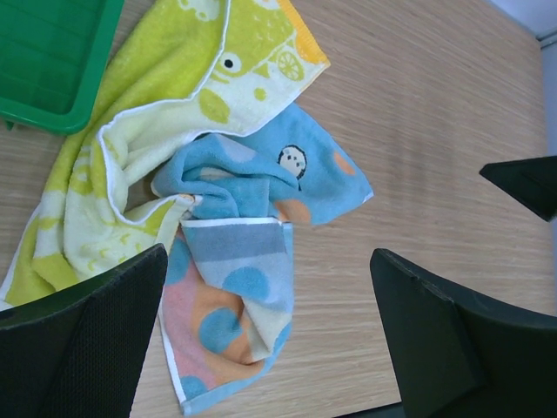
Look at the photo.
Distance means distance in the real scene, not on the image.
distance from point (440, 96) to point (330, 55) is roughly 23 centimetres
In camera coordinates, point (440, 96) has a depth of 55 centimetres.
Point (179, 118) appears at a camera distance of 33 centimetres.
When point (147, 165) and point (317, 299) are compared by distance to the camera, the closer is point (147, 165).
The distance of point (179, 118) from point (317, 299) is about 24 centimetres.
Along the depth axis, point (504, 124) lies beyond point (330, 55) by 21 centimetres.
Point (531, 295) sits 64 centimetres from the camera.
